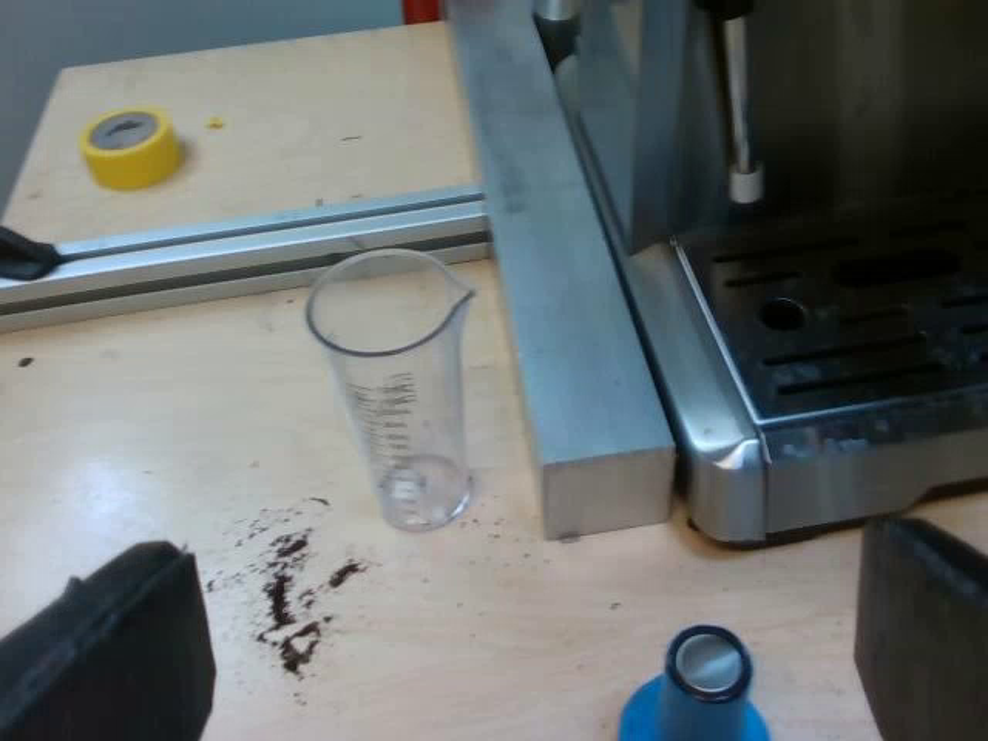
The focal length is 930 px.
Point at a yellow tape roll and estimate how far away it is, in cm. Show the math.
Position in the image: (131, 147)
Opposite edges: (86, 165), (177, 135)
Size in the image = √((177 − 86)² + (165 − 135)²) = 96 px
True size ≈ 5.7 cm
Depth = focal length × true size / size in the image = 930 × 5.7 / 96 = 55.2 cm
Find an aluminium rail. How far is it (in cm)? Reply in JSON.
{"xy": [232, 247], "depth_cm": 49.6}
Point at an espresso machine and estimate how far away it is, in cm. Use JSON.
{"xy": [803, 232], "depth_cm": 41.8}
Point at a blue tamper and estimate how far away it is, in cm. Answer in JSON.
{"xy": [698, 695], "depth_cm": 26.8}
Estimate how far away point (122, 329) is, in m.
0.495
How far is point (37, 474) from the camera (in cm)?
43.3
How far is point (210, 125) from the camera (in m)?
0.622
